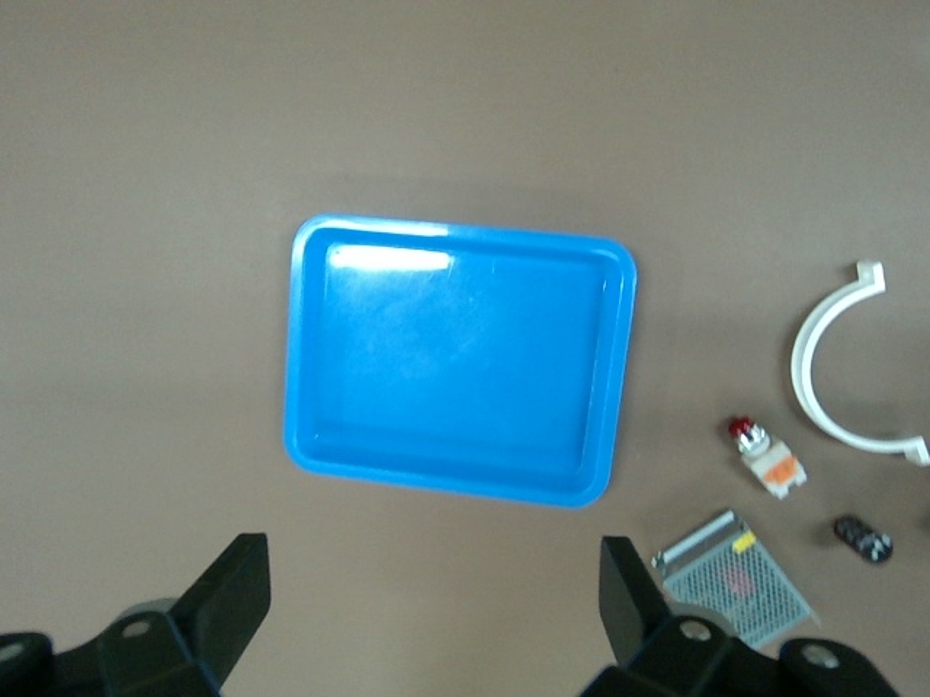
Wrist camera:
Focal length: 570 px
> If you convert top-origin pixel y to y-up coordinates using y' = height - y, which has the larger y', the white curved bracket or the capacitor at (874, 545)?
the white curved bracket
> Which side of centre would the white curved bracket appear on in a copy of this photo wrongly mirrored left-to-right once, right or left?
left
